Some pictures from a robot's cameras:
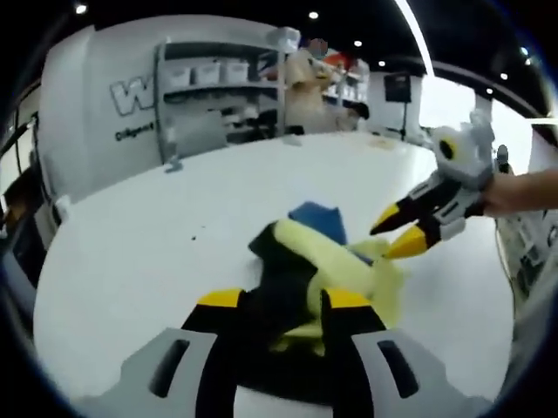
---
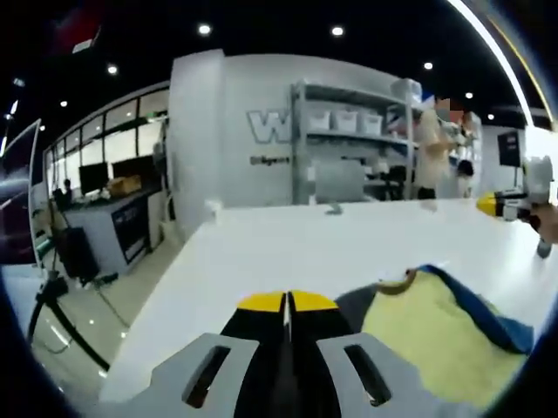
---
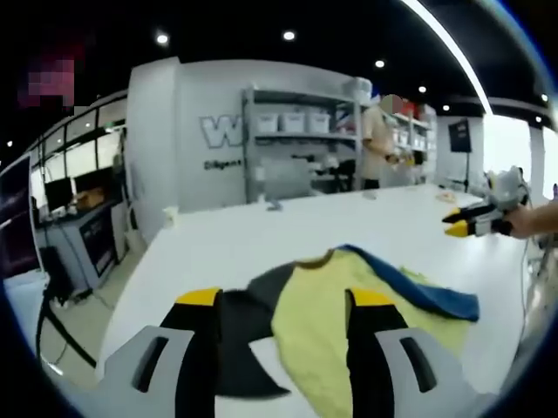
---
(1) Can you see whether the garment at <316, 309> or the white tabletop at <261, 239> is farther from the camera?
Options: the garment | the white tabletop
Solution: the white tabletop
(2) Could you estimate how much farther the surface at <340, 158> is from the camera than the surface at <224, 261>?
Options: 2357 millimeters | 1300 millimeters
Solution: 2357 millimeters
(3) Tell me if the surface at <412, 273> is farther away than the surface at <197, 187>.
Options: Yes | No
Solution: No
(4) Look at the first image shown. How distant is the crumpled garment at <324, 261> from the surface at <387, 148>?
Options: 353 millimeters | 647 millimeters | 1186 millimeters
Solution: 1186 millimeters
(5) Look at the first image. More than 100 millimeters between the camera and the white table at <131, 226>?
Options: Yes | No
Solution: Yes
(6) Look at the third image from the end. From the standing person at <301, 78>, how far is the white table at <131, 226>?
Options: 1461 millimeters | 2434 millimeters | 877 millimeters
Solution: 1461 millimeters
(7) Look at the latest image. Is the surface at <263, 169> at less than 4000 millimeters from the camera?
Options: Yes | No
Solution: Yes
